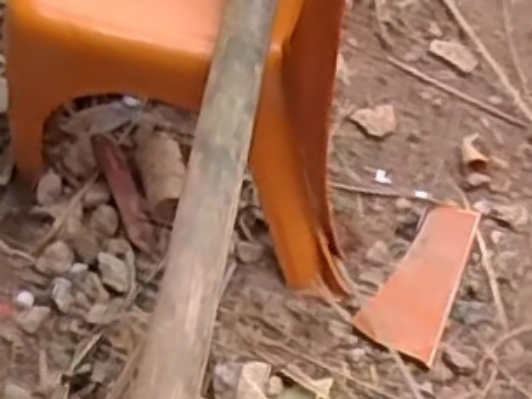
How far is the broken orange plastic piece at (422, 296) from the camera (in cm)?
84.0
